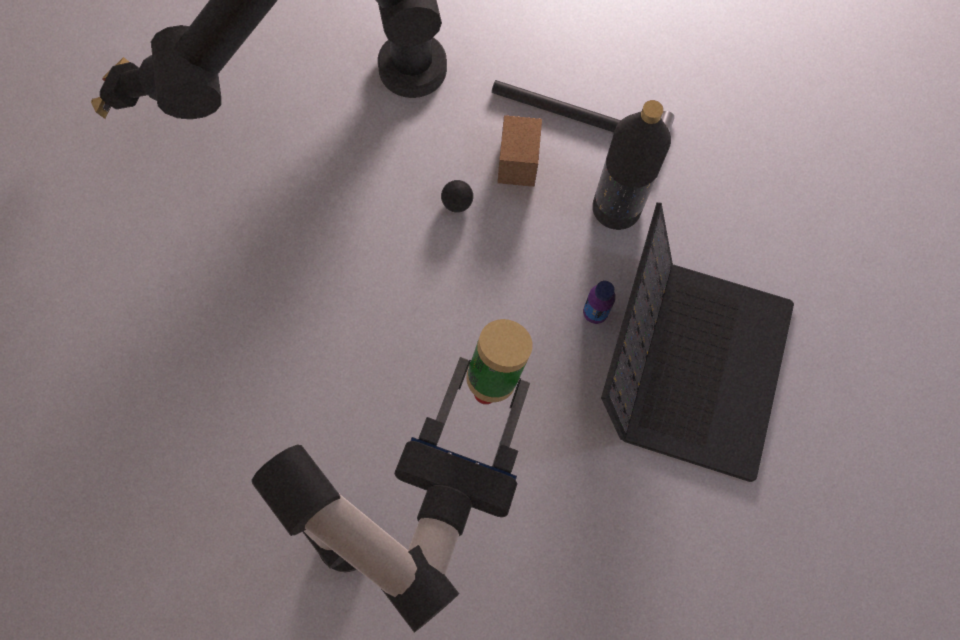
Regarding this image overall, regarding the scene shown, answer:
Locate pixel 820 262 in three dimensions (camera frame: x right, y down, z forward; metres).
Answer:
(0.596, -0.101, 1.531)

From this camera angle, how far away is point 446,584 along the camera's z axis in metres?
0.924

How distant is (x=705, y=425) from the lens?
141.5 centimetres

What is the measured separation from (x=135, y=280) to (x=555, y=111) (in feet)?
2.622

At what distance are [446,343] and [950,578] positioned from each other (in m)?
0.870

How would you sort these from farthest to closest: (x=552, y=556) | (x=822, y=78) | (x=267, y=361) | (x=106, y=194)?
(x=822, y=78), (x=106, y=194), (x=267, y=361), (x=552, y=556)

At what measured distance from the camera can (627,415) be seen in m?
1.384

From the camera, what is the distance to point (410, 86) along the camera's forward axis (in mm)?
1594

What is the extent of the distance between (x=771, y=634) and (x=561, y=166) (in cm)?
84.9

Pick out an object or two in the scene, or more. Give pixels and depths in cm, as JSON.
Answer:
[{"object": "bottle", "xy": [498, 360], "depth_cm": 101.8}, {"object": "box", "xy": [519, 151], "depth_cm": 150.0}]

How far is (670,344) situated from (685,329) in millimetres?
38

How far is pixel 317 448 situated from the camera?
140.1 centimetres

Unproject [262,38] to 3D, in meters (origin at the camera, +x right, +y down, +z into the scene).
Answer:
(-0.414, -0.535, 1.664)

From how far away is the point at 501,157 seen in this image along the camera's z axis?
149.5 cm

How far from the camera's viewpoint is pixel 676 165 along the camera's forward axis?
1.591 meters

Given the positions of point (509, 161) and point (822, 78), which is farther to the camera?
point (822, 78)

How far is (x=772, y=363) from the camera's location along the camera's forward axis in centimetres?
145.4

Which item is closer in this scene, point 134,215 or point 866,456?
point 866,456
